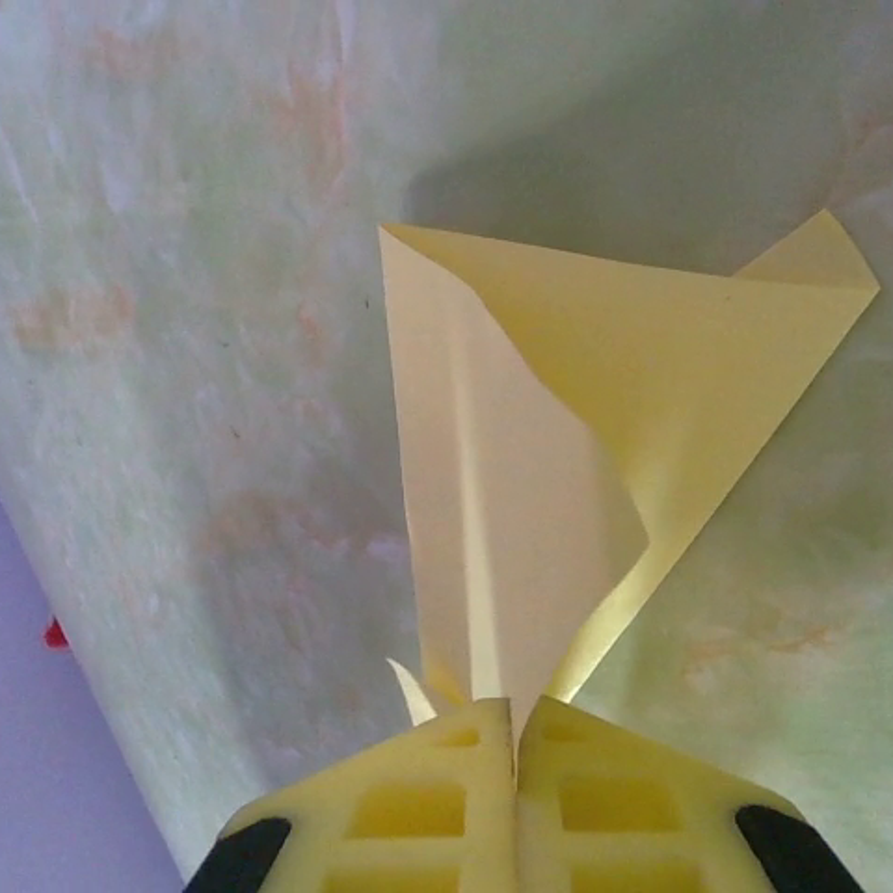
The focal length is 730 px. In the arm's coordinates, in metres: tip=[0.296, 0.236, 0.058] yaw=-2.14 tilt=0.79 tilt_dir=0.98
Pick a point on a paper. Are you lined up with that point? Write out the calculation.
Paper: pixel (577, 391)
Where the gripper would land if lowered vertically: (698, 584)
Error right in the image ≈ -0.018 m
Error up in the image ≈ 0.032 m
Image right, in the arm's axes = (cos(yaw), sin(yaw)) = (cos(-2.14), sin(-2.14)) = (-0.539, -0.842)
Image up, in the arm's axes = (-sin(yaw), cos(yaw)) = (0.842, -0.539)
Move = error right × image right + error up × image up = -0.018 × (-0.539, -0.842) + 0.032 × (0.842, -0.539) = (0.037, -0.002) m
Target = tip + move = (0.296, 0.236) + (0.037, -0.002) = (0.333, 0.234) m
Length of the move = √(0.037² + (-0.002)²) = 0.037 m
Lined up (within 0.02 m)? 0.037 ≥ 0.02, so no
